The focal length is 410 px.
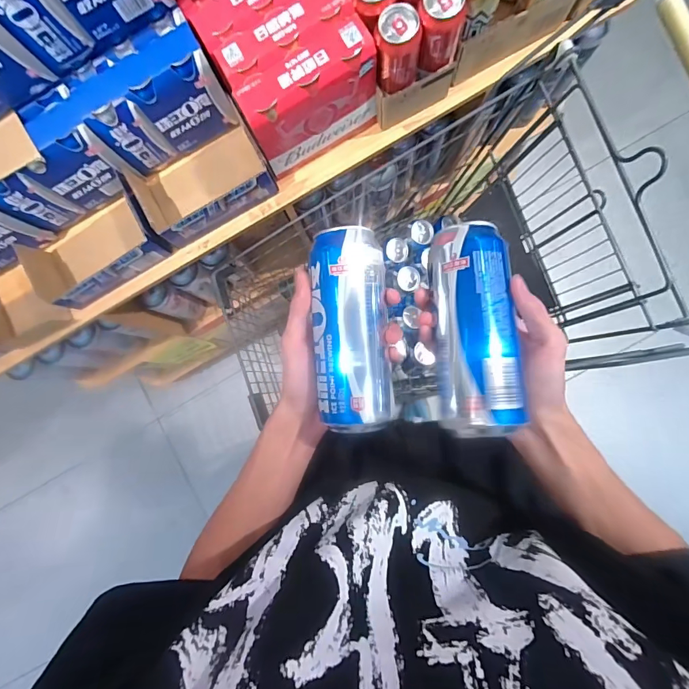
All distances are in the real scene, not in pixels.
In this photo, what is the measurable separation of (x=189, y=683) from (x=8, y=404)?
1.559 metres

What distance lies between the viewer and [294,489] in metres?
0.388

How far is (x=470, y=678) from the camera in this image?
8.66 inches

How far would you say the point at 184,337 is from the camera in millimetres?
1100

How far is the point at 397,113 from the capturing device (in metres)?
0.676

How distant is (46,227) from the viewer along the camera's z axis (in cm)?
69.5

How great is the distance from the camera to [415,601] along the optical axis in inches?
11.37

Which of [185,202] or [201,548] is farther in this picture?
[185,202]

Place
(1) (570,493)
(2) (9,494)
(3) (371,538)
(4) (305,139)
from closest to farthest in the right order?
(3) (371,538), (1) (570,493), (4) (305,139), (2) (9,494)

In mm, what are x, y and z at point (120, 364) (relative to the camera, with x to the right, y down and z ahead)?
(-592, 54, 1052)

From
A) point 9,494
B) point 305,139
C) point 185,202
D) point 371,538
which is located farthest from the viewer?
point 9,494

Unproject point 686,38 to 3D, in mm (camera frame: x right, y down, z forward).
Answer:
(435, -389, 545)

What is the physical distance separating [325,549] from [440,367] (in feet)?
0.534

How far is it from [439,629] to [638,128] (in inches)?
60.67

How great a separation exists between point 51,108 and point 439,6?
55.7 cm

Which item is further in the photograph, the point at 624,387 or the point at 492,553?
the point at 624,387

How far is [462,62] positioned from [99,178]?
24.02 inches

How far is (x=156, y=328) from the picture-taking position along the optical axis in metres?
0.997

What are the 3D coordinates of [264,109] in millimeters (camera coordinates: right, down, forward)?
(-111, -321, 560)

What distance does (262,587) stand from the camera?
0.271m

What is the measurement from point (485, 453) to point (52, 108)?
0.770 metres

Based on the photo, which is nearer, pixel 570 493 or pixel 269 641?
pixel 269 641

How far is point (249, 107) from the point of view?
0.559 metres
